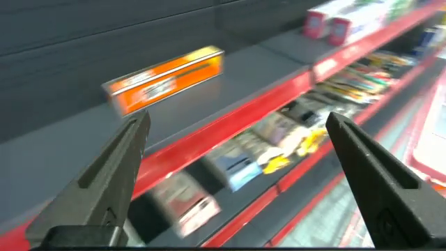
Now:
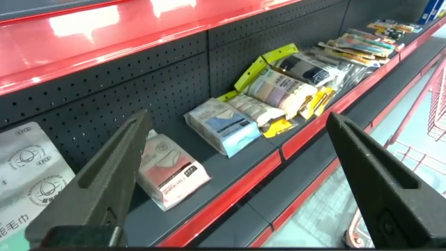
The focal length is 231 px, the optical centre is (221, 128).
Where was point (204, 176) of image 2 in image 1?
[214, 210]
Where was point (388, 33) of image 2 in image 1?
[383, 66]
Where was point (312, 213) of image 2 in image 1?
[307, 231]
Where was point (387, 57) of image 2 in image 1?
[379, 93]
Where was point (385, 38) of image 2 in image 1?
[379, 71]
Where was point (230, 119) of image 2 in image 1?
[236, 158]
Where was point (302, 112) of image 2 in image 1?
[297, 150]
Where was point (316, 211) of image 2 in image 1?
[311, 229]
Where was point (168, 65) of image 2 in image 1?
hidden
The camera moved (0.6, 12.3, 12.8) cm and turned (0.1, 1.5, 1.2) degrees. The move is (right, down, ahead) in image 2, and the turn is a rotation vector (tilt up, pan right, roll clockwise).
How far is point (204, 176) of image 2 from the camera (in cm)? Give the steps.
In image 1: (214, 210)
Lens distortion: small
Corrected for the turn = (214, 210) rotated by (-0.1, -1.5, -1.2) degrees = (210, 211)
Disparity in y = 211 - 176 = 35 px
Pixels from centre = 211 - 128 = 83 px
Depth = (focal length · move down - pixels from centre · move ahead) / disparity = (231 · 12.3 - 83 · 12.8) / 35 = (2841.3 - 1062.4) / 35 = 1778.9 / 35 = 50.8 cm
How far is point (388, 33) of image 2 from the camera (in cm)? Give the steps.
In image 1: (383, 66)
Lens distortion: small
Corrected for the turn = (383, 66) rotated by (-0.1, -1.5, -1.2) degrees = (373, 64)
Disparity in y = 64 - 33 = 31 px
Pixels from centre = 64 - 128 = -64 px
Depth = (focal length · move down - pixels from centre · move ahead) / disparity = (231 · 12.3 - (-64) · 12.8) / 31 = (2841.3 - (-819.2)) / 31 = 3660.5 / 31 = 118.1 cm
